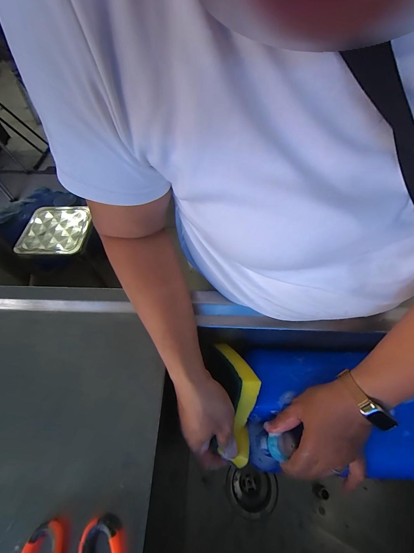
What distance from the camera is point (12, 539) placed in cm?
24.3

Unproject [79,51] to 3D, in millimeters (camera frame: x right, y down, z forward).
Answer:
(-64, -113, 122)

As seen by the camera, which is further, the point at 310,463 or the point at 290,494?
the point at 290,494

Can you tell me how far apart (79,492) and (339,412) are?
0.977 ft

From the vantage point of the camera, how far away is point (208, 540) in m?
0.502

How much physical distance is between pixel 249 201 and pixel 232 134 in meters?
0.041

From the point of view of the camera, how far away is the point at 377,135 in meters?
0.153

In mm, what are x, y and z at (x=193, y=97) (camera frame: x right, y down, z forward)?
(-7, -95, 129)

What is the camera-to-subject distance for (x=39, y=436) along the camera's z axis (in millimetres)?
286

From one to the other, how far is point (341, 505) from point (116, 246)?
0.700 meters

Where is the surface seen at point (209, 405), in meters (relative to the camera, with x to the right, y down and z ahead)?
(0.002, 0.147, 0.278)

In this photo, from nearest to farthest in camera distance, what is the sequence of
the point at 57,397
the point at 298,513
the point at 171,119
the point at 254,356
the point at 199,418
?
the point at 171,119 < the point at 199,418 < the point at 57,397 < the point at 254,356 < the point at 298,513

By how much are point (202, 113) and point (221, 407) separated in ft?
0.943

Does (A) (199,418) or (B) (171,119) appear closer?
(B) (171,119)

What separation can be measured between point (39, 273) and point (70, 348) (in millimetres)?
1285

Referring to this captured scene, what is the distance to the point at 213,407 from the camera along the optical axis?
0.916ft

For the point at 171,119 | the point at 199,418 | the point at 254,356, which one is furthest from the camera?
the point at 254,356

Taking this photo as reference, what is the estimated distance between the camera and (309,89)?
0.134 meters

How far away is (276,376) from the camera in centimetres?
35.7

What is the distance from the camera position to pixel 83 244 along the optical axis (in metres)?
1.043

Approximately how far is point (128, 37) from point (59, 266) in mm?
1628

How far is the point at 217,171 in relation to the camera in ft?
0.492

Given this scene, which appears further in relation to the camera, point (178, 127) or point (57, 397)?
point (57, 397)
